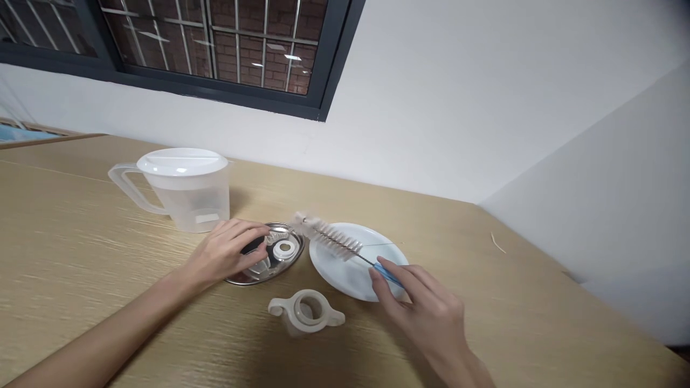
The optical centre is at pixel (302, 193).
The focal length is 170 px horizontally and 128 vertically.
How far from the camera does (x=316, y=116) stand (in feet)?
2.118

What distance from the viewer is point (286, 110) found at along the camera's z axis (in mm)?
648

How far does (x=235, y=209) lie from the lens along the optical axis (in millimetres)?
483

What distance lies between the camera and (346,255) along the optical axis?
0.825 feet

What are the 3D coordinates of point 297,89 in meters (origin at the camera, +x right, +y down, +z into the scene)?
(-0.036, -1.023, 1.240)

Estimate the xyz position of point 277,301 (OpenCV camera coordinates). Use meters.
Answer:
(-0.033, 0.189, 0.220)

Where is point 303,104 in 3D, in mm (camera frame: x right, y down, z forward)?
(4, -441, 631)

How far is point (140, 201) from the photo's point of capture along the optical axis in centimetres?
32.2

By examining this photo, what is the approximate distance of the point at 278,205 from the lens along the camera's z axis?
52.2 cm

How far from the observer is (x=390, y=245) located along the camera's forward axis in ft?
1.209

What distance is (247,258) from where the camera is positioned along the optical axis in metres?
0.254

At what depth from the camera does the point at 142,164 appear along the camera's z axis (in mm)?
264
